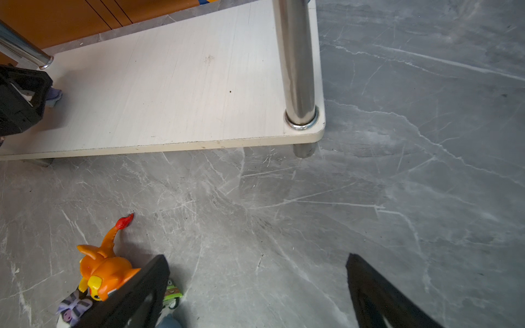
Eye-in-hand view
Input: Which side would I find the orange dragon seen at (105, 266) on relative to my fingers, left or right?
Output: I'd say left.
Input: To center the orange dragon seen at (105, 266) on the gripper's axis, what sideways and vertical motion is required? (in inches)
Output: Aligning the claw with the orange dragon seen at (105, 266) in the gripper's frame takes 6.4 in to the left and 3.8 in down.
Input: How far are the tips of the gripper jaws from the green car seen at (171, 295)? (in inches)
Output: The fingertips are 5.9 in from the green car seen at (171, 295).
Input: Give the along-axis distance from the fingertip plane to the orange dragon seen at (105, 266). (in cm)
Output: Still 6.4 cm.
